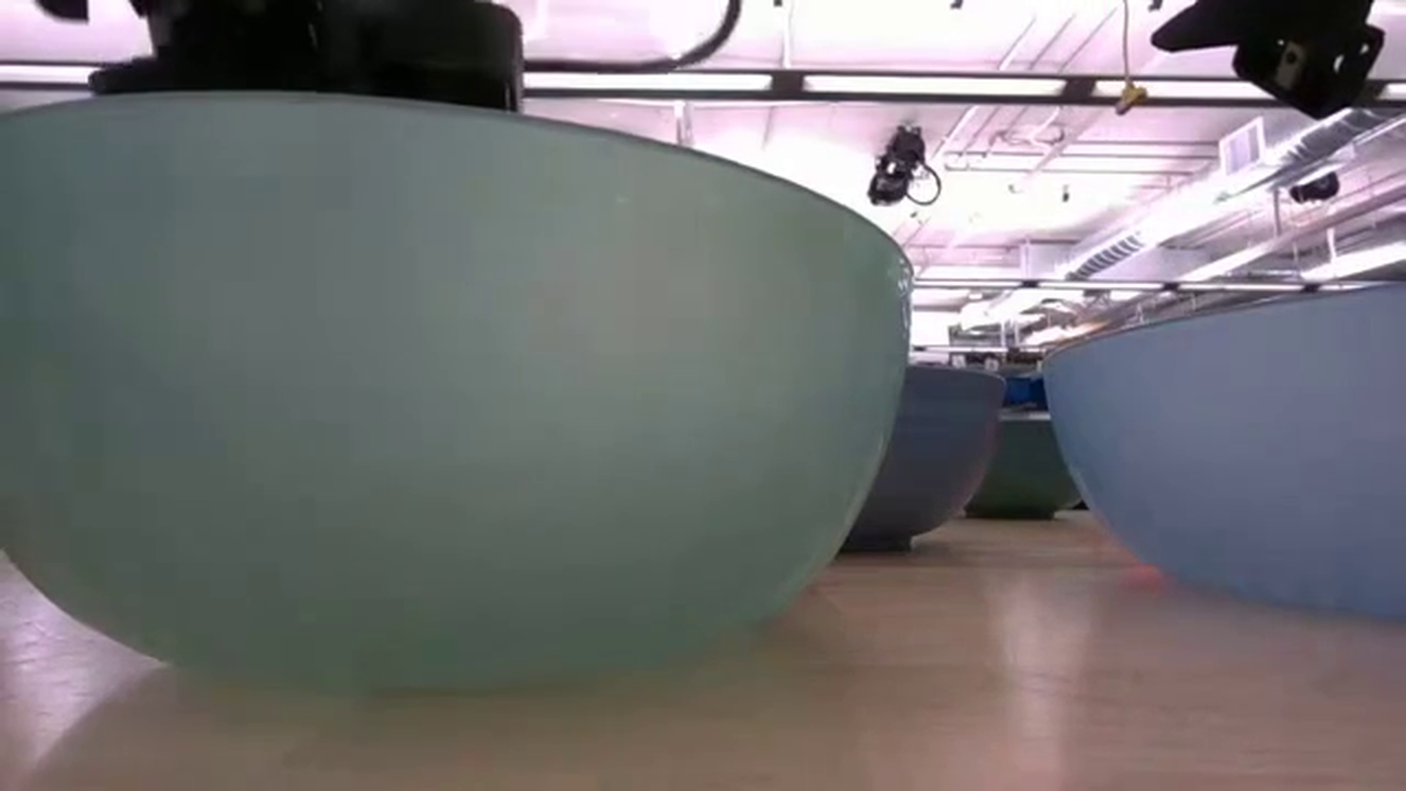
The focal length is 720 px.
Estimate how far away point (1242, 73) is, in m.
0.357
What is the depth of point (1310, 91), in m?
0.338
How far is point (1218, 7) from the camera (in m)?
0.294
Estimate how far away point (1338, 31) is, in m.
0.292
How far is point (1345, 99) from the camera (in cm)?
32.6
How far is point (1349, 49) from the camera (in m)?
0.308
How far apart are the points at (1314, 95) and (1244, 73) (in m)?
0.033
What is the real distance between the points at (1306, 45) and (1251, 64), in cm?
4.9
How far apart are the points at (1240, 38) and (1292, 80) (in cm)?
7.8
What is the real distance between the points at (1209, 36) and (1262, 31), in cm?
2.1
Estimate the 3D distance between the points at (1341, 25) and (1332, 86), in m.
0.037
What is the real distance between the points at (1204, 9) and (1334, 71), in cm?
7.4
